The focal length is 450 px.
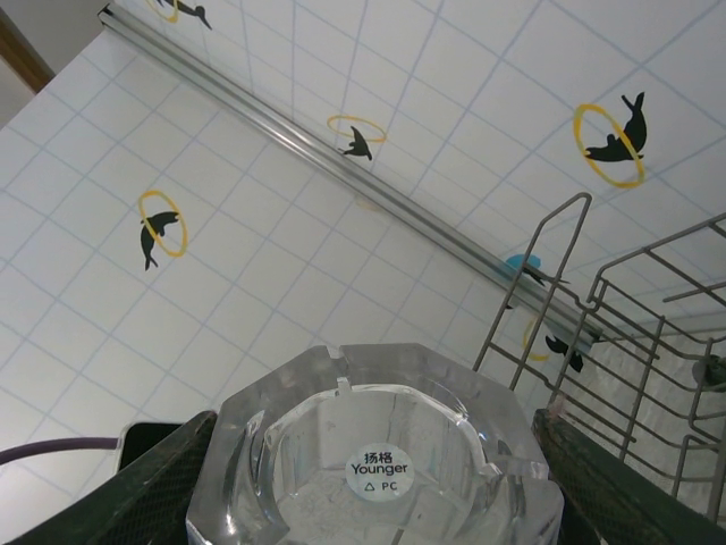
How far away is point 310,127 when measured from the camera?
70.3 centimetres

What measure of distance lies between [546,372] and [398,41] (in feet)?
1.83

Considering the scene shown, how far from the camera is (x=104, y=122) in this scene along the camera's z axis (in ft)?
2.27

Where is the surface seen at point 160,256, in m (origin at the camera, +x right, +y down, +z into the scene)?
(-0.313, -0.026, 0.668)

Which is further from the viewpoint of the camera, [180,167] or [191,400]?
[180,167]

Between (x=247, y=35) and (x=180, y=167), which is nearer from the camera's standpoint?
(x=247, y=35)

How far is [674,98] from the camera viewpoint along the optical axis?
34.6 cm

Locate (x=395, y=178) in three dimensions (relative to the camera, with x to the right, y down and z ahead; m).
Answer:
(0.044, -0.147, 0.693)

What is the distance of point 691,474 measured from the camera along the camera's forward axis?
417 mm

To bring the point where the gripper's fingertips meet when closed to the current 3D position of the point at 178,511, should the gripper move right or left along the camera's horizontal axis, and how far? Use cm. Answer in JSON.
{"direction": "left", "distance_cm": 3.4}

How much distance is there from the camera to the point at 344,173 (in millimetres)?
717

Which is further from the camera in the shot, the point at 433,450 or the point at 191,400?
the point at 191,400

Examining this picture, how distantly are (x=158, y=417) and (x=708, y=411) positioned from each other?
2.186 feet

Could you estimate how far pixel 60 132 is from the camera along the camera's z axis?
0.68m

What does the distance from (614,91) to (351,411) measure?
1.289 feet

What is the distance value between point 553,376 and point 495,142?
1.409ft

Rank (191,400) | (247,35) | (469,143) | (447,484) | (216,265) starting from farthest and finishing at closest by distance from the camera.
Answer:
(216,265)
(191,400)
(247,35)
(469,143)
(447,484)

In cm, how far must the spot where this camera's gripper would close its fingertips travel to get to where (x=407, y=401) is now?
1.0

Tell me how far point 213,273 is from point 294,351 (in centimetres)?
17.1

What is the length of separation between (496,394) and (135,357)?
65.6cm

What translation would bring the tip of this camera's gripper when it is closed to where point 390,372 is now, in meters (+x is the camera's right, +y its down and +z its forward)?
(0.003, -0.013, 0.002)

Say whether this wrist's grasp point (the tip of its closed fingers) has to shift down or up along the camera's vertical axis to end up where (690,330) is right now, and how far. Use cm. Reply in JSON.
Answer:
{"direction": "down", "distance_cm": 3.6}

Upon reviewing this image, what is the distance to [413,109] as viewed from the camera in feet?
1.75

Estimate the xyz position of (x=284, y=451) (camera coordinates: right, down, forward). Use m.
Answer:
(-0.016, 0.035, 0.086)

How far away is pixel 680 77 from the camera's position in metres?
0.33

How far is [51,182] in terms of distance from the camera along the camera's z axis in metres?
0.66

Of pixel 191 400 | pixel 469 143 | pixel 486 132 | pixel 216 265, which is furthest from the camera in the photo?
pixel 216 265
